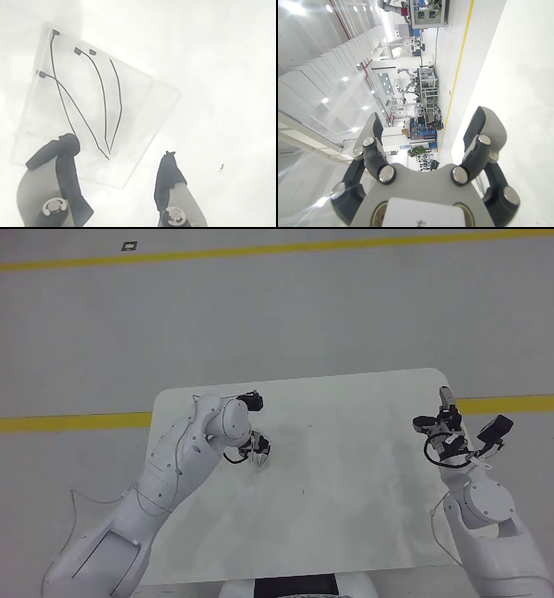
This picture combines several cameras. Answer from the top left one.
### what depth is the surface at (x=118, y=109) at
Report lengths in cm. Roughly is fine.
19 centimetres

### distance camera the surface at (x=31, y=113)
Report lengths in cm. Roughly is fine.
17 centimetres

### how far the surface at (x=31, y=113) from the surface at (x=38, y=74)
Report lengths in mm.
32 millimetres

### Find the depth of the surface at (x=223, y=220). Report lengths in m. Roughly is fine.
0.30 metres

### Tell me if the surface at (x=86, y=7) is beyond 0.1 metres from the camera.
yep

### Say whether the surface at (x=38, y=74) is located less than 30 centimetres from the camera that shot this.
yep

